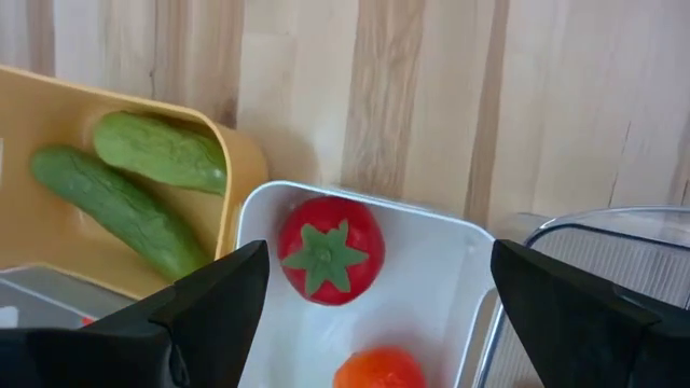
* **the cucumber @ 78,177 lateral offset:** 0.215 m to the left
* **lateral move to align with the round red tomato @ 331,248:** 0.020 m to the left
